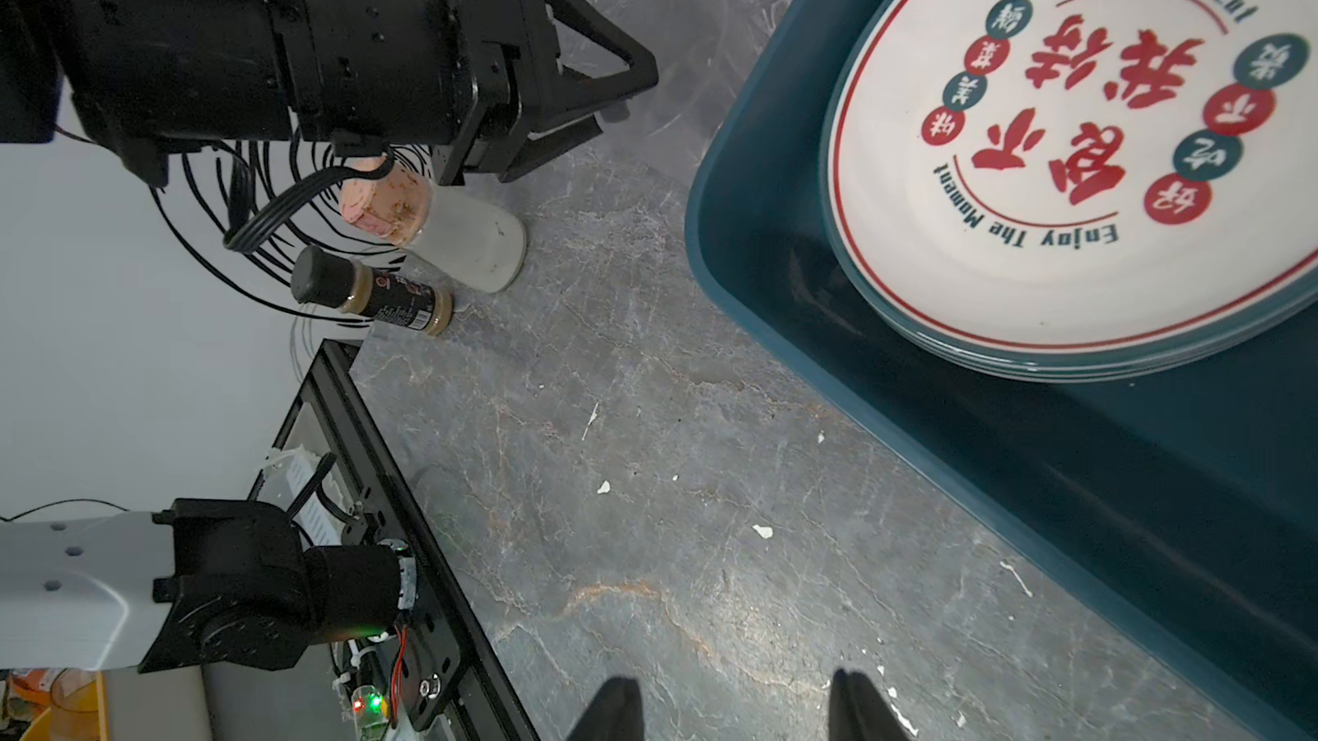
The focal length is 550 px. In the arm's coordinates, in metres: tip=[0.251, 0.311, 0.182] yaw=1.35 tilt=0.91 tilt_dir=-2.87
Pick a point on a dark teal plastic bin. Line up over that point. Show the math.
Dark teal plastic bin: pixel (1284, 502)
Going straight down, the gripper lands at: (935, 619)
Gap right in the image ≈ 0.117 m
Gap up in the image ≈ 0.039 m
Image right, in the arm's axes = (cos(yaw), sin(yaw)) = (cos(1.35), sin(1.35)) = (0.219, 0.976)
Image up, in the arm's axes = (-sin(yaw), cos(yaw)) = (-0.976, 0.219)
Move = gap right × image right + gap up × image up = 0.117 × (0.219, 0.976) + 0.039 × (-0.976, 0.219) = (-0.012, 0.123) m
Target = tip + move = (0.251, 0.311) + (-0.012, 0.123) = (0.239, 0.434) m
Length of the move = √((-0.012)² + 0.123²) = 0.124 m
Lined up already (within 0.02 m)? 0.124 ≥ 0.02, so no
